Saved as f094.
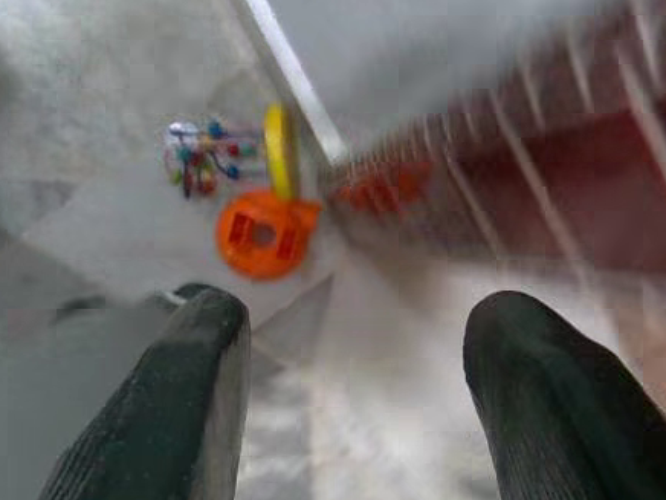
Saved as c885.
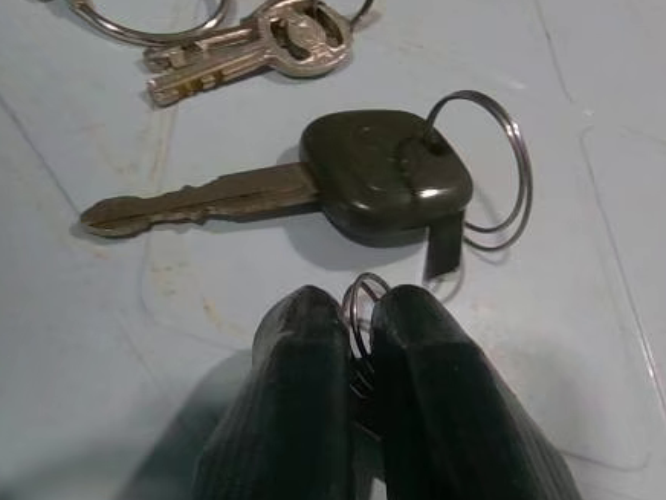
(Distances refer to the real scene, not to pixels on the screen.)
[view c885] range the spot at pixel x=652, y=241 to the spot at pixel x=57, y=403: 0.14m.
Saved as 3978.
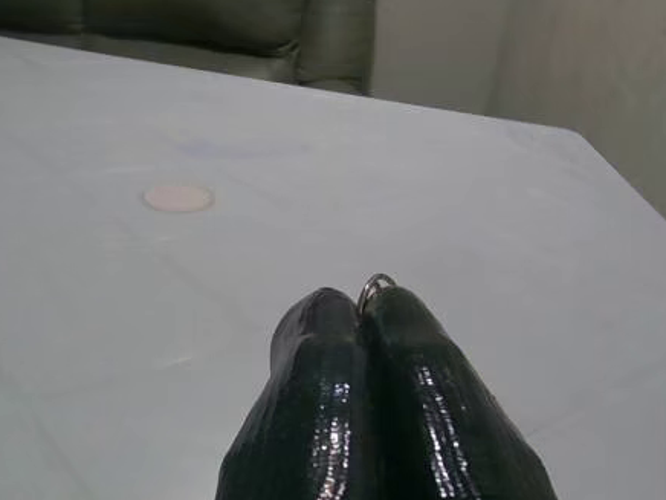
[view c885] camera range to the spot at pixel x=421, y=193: 0.13m.
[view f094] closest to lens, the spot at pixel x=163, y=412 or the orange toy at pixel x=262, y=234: The spot at pixel x=163, y=412.
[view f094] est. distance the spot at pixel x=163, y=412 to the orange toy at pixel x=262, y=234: 0.56m.
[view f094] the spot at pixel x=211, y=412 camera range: 0.07m.
